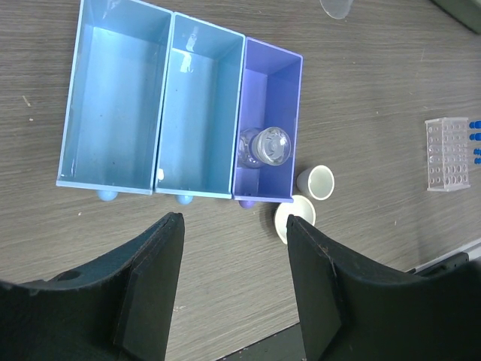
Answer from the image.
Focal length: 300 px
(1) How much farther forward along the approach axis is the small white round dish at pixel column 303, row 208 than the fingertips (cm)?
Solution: 14.8
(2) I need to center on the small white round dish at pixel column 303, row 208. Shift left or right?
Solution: right
